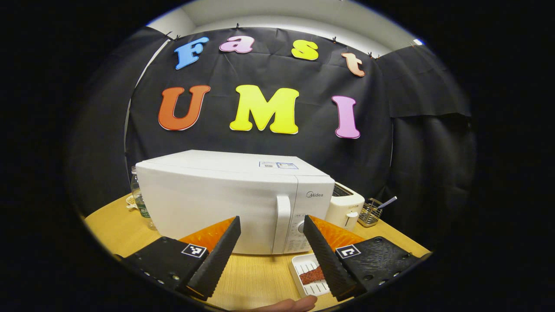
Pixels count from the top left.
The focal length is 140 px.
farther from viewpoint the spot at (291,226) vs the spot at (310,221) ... spot at (291,226)
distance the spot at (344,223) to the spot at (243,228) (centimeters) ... 27.6
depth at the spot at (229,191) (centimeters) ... 21.4
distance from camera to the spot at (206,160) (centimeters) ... 31.0
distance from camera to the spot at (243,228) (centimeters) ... 23.2
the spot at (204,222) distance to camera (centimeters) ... 21.9
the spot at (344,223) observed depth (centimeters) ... 31.9
